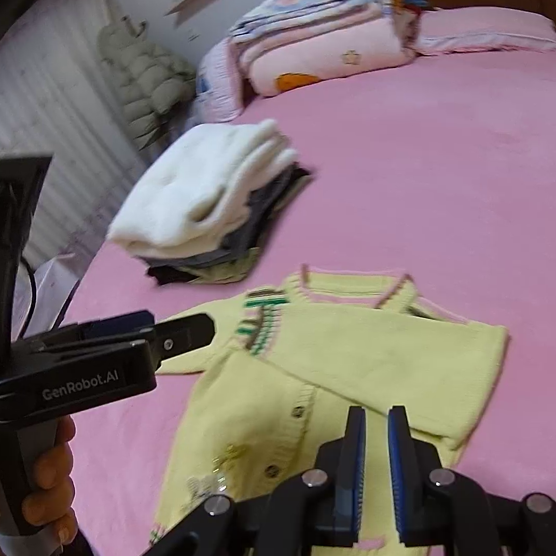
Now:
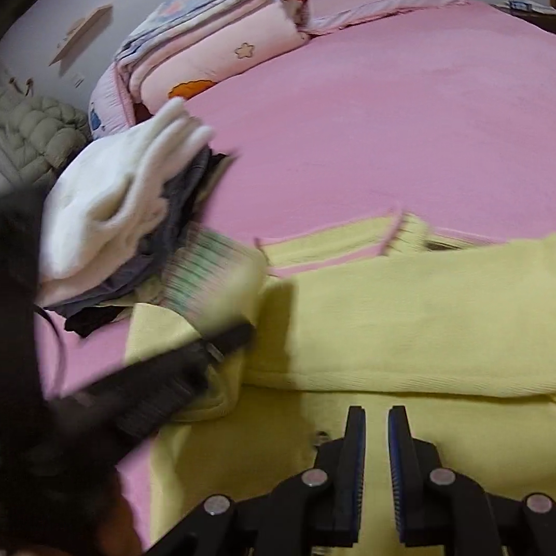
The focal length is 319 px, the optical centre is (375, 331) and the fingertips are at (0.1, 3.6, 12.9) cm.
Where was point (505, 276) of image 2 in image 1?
[449, 348]
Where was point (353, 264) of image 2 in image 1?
[355, 307]
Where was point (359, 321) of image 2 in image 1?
[343, 347]
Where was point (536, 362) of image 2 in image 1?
[437, 412]
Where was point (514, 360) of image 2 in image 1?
[424, 406]
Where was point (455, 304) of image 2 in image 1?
[406, 356]
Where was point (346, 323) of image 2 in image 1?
[335, 346]
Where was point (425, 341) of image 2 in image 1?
[377, 374]
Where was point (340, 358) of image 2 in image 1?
[323, 367]
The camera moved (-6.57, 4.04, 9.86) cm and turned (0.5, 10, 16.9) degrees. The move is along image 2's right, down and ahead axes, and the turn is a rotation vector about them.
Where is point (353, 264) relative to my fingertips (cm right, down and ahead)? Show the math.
Same point in image 1: (355, 307)
Lens distortion: small
Without the rotation = (355, 307) rotated by (-0.5, -10, -16.9) degrees = (293, 324)
Disparity in x = 293 − 353 = -60 px
Pixels from centre = 293 − 375 = -82 px
Depth = (focal length × move right − pixels from centre × move ahead) / disparity = (319 × (-6.57) − (-82) × 9.86) / (-60) = (-2095.83 − (-808.52)) / (-60) = -1287.31 / (-60) = 21.5 cm
Right of the camera = (x − centre x) × depth / focal length = (353 − 375) × 21.5 / 319 = -1.5 cm
Down from the camera = (y − centre y) × depth / focal length = (264 − 331) × 21.5 / 319 = -4.5 cm
Offset = (right, down, depth) − fingertips = (-1.5, -4.5, 21.5) − (0.1, 3.6, 12.9) = (-1.6, -8.1, 8.6) cm
Between the fingers? no
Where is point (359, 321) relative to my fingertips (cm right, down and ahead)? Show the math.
Same point in image 1: (343, 347)
Lens distortion: small
Without the rotation = (343, 347) rotated by (-0.5, -10, -16.9) degrees = (293, 368)
Disparity in x = 293 − 359 = -66 px
Pixels from centre = 293 − 375 = -82 px
Depth = (focal length × move right − pixels from centre × move ahead) / disparity = (319 × (-6.57) − (-82) × 9.86) / (-66) = (-2095.83 − (-808.52)) / (-66) = -1287.31 / (-66) = 19.5 cm
Right of the camera = (x − centre x) × depth / focal length = (359 − 375) × 19.5 / 319 = -1.0 cm
Down from the camera = (y − centre y) × depth / focal length = (321 − 331) × 19.5 / 319 = -0.6 cm
Offset = (right, down, depth) − fingertips = (-1.0, -0.6, 19.5) − (0.1, 3.6, 12.9) = (-1.1, -4.2, 6.6) cm
Between the fingers? no
